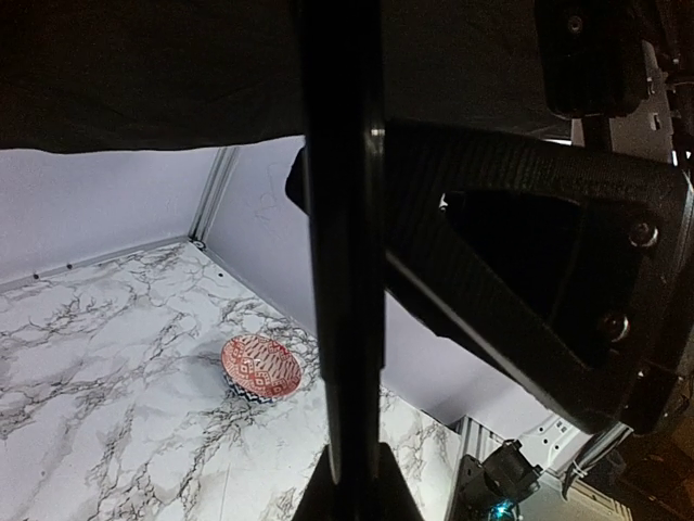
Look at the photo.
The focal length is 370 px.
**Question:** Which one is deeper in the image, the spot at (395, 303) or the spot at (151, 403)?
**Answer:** spot at (395, 303)

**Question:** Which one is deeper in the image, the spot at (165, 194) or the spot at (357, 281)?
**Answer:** spot at (165, 194)

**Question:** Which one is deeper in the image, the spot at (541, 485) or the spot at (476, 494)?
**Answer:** spot at (541, 485)

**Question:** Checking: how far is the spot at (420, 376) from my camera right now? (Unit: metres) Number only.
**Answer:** 0.715

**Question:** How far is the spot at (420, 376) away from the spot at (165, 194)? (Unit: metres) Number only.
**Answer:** 0.634

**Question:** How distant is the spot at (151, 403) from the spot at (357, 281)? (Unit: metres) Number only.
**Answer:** 0.463

